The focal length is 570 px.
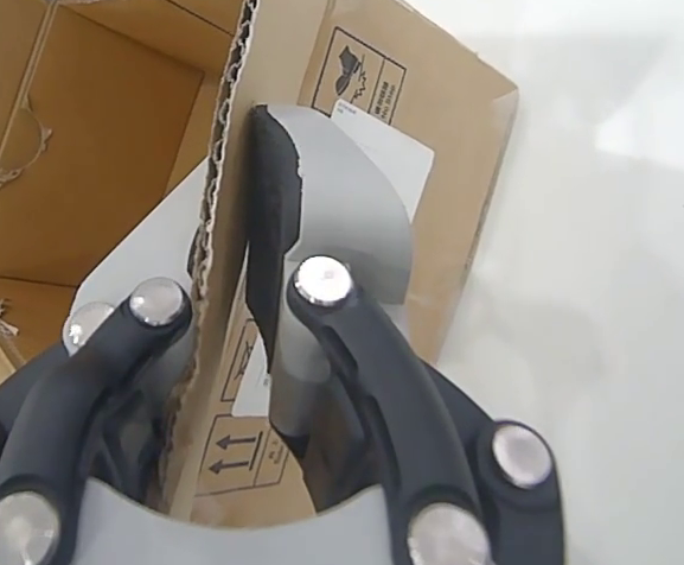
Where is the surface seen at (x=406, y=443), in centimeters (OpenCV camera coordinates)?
(0.7, 1.8, 7.4)

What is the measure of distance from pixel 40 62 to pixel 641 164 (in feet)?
1.282

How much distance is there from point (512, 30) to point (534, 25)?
0.040ft

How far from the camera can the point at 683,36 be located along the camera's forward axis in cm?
27.6

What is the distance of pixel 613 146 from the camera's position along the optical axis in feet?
0.961

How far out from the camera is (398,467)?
0.072 meters

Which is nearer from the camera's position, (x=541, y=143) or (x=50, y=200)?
(x=541, y=143)

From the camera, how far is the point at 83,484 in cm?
6.8

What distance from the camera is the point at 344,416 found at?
8.6 cm

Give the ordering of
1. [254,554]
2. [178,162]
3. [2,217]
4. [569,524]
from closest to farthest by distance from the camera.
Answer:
[254,554]
[569,524]
[2,217]
[178,162]

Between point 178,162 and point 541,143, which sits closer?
point 541,143

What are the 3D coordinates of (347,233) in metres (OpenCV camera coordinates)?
(0.000, -0.008, 0.096)

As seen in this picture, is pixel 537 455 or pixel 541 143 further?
pixel 541 143

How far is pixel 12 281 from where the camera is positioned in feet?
1.329

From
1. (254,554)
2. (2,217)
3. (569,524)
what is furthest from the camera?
(2,217)

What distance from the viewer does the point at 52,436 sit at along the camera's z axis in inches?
2.70

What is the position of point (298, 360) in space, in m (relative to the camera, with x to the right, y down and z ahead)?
(-0.007, 0.011, 0.090)

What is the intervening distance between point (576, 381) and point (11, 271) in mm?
380

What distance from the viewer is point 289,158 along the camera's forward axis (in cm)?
10.0

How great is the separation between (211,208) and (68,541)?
5.9cm

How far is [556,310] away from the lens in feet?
1.009

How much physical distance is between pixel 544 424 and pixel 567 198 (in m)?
0.110

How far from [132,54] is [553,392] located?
0.377m
